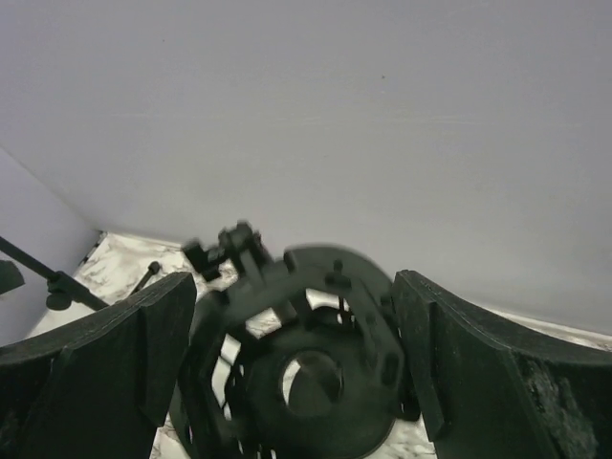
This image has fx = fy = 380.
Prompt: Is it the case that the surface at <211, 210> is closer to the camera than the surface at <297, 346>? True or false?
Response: false

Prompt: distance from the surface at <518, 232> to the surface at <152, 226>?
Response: 50.0 cm

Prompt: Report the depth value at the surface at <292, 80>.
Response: 27.0 cm

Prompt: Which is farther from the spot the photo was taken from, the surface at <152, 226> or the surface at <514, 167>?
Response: the surface at <152, 226>

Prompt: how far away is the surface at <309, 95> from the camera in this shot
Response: 27.5 cm

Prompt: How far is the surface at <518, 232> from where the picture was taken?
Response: 30.7 cm

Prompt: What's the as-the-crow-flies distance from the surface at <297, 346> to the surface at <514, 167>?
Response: 19.9 cm

